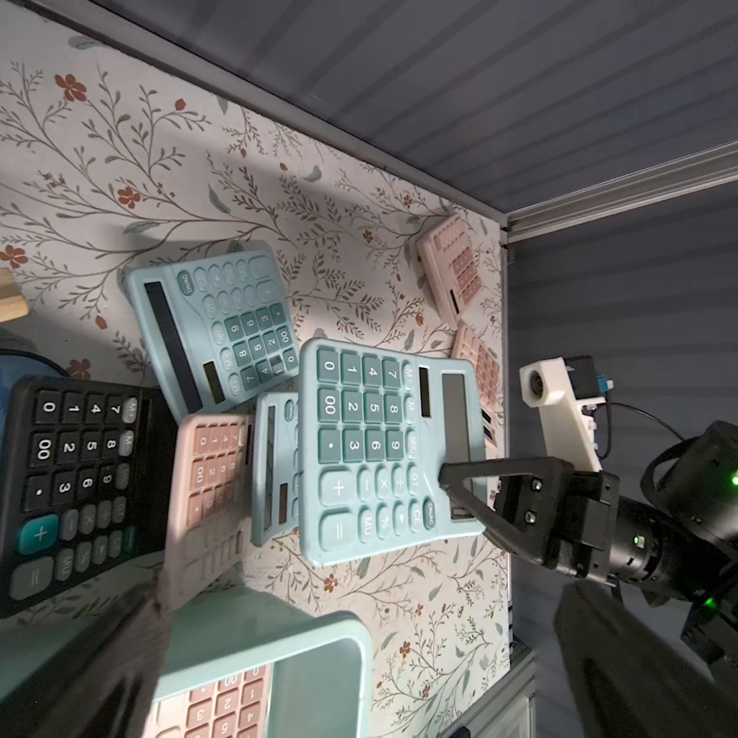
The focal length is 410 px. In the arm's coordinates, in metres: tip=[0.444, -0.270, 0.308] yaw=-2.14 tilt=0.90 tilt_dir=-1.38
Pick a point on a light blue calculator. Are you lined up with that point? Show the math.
Light blue calculator: at (376, 448)
Spot straight below the gripper: (111, 479)
Error right in the picture ≈ 0.104 m
Error up in the picture ≈ 0.021 m
Picture right, in the arm's axes = (cos(yaw), sin(yaw)) = (cos(-2.14), sin(-2.14)) = (-0.539, -0.842)
Picture up, in the arm's axes = (-sin(yaw), cos(yaw)) = (0.842, -0.539)
Move = error right × picture right + error up × picture up = 0.104 × (-0.539, -0.842) + 0.021 × (0.842, -0.539) = (-0.038, -0.099) m
Goal = tip + move = (0.444, -0.270) + (-0.038, -0.099) = (0.406, -0.369) m
Length of the move = √((-0.038)² + (-0.099)²) = 0.106 m
Lined up (within 0.02 m)? 0.106 ≥ 0.02, so no
